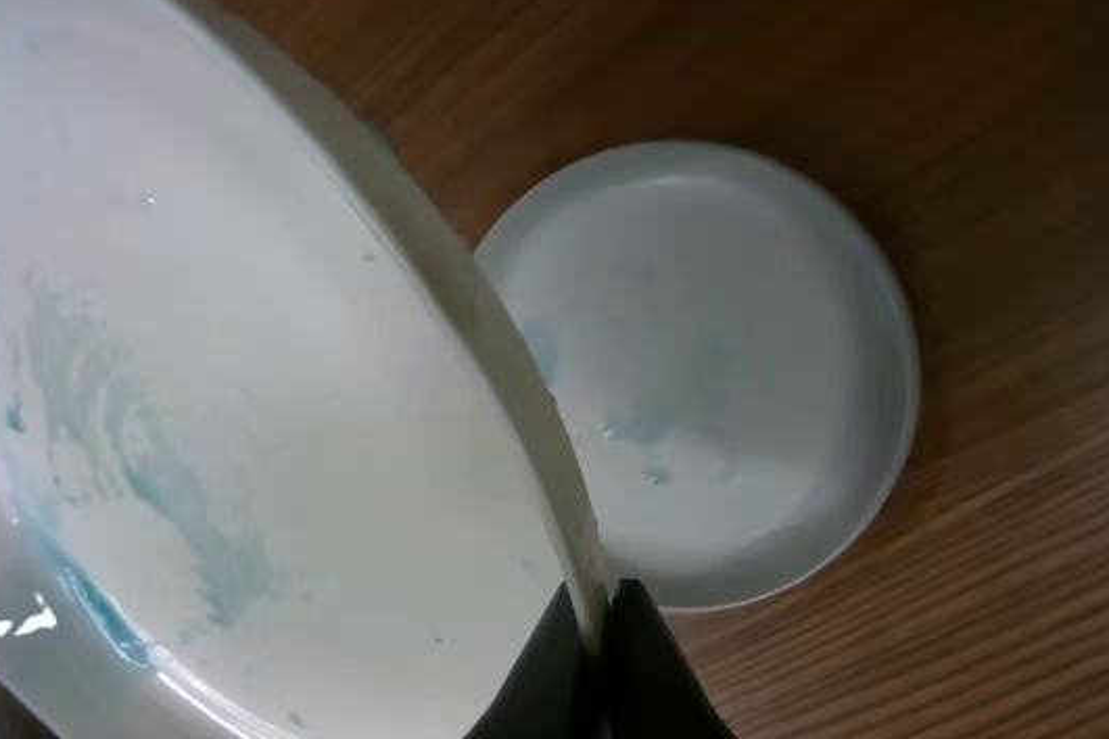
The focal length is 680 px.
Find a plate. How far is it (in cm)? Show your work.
Location: (698, 289)
Edge pixels: (632, 147), (818, 567)
Apparent span = √((818 - 632)² + (567 - 147)²) = 459 px
Physical span ≈ 18.2 cm
Depth = focal length · physical span / apparent span = 680 · 18.2 / 459 = 27.0 cm
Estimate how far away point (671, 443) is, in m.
0.282
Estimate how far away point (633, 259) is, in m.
0.280
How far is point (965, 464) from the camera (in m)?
0.258
